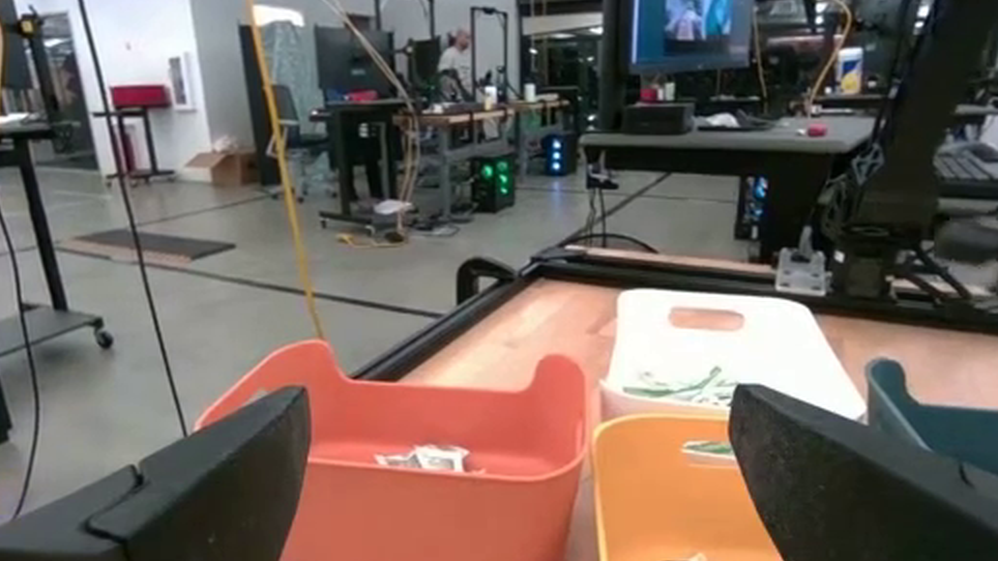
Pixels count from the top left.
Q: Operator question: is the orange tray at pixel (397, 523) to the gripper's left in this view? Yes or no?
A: Yes.
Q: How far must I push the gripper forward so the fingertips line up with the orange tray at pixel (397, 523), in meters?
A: Roughly 0.148 meters.
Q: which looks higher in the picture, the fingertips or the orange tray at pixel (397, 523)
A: The fingertips.
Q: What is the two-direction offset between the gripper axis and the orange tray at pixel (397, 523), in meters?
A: Left by 0.041 meters, then down by 0.150 meters.
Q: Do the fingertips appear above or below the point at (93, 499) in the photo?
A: Above.
